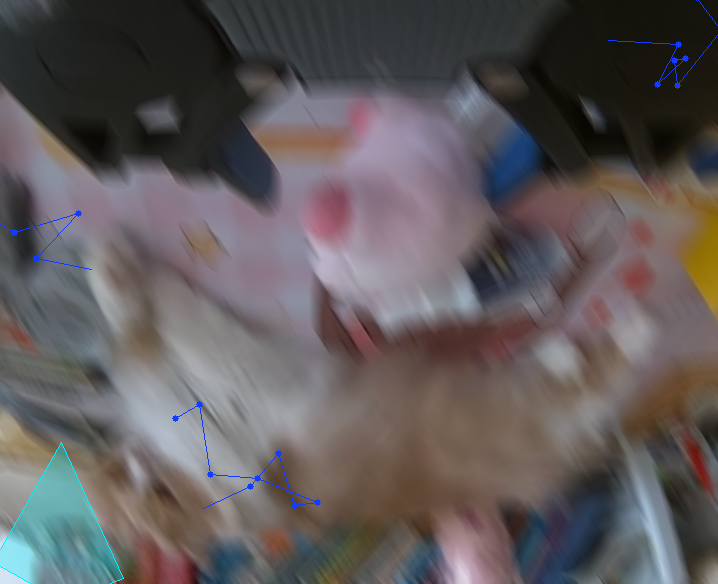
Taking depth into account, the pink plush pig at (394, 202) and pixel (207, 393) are 23 centimeters apart.
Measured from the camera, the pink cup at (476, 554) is 38 centimeters away.
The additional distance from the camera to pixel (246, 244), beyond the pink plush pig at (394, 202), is 14 centimeters.
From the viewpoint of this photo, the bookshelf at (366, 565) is 43 centimeters away.
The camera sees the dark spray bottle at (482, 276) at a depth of 20 centimeters.
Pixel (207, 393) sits 27 centimeters from the camera.
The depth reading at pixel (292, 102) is 18 centimeters.
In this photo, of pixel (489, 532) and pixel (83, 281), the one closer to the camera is pixel (83, 281).
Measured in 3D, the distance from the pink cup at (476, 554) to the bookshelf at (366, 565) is 14 centimeters.
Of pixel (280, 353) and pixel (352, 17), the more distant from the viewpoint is pixel (280, 353).
